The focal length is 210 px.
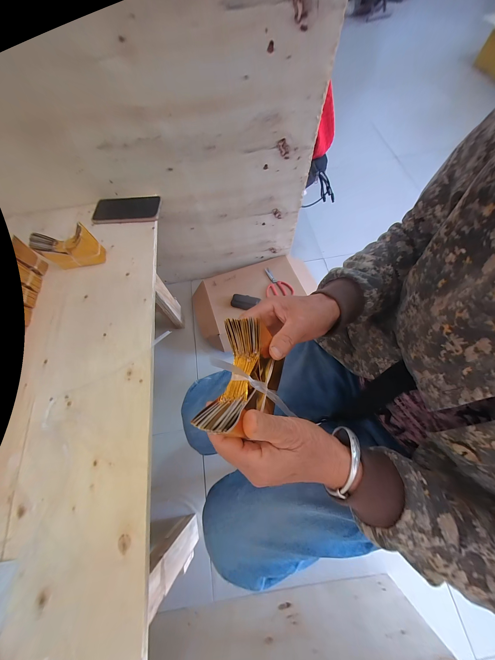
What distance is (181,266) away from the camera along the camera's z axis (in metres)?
0.834

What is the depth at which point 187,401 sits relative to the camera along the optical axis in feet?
1.256

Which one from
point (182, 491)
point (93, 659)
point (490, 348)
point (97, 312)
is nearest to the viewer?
point (490, 348)

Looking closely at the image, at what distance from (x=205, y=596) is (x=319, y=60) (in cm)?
122.1

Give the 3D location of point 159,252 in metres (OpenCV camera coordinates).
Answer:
(-0.310, -0.273, 0.748)

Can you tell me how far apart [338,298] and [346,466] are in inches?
6.84

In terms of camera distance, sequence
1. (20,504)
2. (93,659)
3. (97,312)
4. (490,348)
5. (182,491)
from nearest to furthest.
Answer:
(490,348), (93,659), (20,504), (97,312), (182,491)

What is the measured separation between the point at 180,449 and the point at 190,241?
681 mm

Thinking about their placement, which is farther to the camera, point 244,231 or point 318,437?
point 244,231

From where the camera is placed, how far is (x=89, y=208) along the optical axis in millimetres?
543

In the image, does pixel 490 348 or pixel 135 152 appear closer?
pixel 490 348

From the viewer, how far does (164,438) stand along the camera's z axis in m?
0.670

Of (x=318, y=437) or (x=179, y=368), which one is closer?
(x=318, y=437)

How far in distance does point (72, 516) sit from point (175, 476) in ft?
1.298

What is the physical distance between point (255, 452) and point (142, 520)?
241 mm

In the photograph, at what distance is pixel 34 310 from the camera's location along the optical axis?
16.98 inches

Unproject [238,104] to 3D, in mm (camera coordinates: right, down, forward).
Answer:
(-17, -420, 395)

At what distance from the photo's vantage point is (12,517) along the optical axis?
0.979 ft

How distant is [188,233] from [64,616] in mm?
791

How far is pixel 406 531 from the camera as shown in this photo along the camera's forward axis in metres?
0.173

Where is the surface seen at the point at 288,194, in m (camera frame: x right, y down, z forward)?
(0.118, -0.391, 0.610)

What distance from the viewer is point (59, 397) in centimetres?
35.7

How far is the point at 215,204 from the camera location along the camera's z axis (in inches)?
23.87
